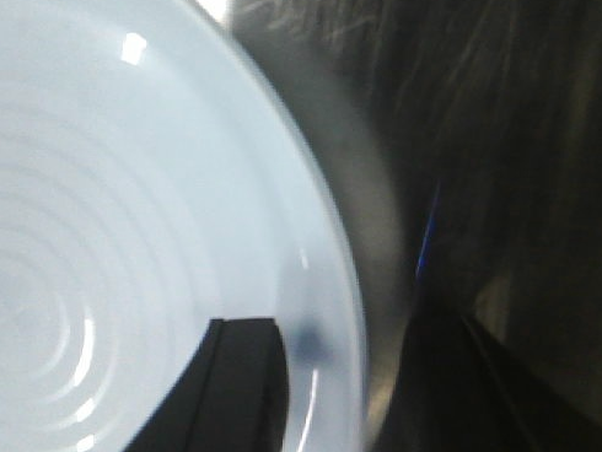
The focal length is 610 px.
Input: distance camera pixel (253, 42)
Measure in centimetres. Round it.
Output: 14cm
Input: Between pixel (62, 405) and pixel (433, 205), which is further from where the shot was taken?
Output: pixel (62, 405)
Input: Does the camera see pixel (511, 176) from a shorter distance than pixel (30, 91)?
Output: yep
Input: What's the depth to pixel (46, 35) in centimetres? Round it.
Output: 15cm
